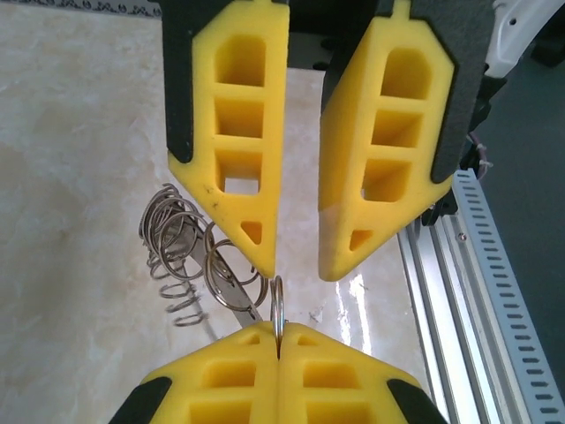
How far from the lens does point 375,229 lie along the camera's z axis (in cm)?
8.4

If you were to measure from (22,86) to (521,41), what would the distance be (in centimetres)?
56.2

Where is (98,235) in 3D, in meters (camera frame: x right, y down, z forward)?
(-0.183, 0.021, 0.355)

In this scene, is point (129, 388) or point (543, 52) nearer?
point (129, 388)

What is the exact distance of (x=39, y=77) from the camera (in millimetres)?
453

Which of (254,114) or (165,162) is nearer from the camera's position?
(254,114)

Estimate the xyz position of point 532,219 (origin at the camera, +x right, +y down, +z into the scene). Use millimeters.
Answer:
(326, 6, 437)

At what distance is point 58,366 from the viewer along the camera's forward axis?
0.292 m

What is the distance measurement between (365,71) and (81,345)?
0.330 m

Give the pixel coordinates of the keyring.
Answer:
(277, 307)

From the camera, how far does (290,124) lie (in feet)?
1.533

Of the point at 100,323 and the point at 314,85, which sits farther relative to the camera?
the point at 314,85

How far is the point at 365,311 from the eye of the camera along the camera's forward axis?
35.0 cm

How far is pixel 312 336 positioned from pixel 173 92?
0.063 m

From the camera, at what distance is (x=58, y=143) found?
405 millimetres

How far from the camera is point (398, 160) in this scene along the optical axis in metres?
0.080

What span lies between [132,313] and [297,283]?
0.160m

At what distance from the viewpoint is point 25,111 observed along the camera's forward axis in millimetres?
422
